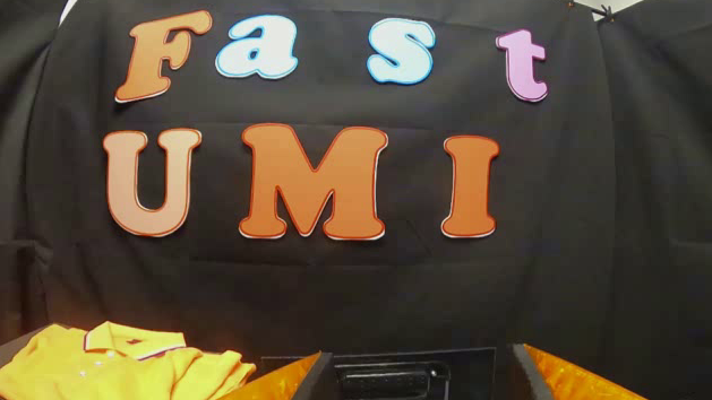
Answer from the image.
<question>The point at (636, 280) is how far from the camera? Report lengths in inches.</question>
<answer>38.0</answer>
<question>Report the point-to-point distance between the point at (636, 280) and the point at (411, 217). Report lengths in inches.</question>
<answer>33.7</answer>
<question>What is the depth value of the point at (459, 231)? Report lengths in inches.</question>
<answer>40.4</answer>
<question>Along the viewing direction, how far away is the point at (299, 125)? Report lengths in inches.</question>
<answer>40.0</answer>
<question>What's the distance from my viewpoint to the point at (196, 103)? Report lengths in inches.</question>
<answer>38.9</answer>
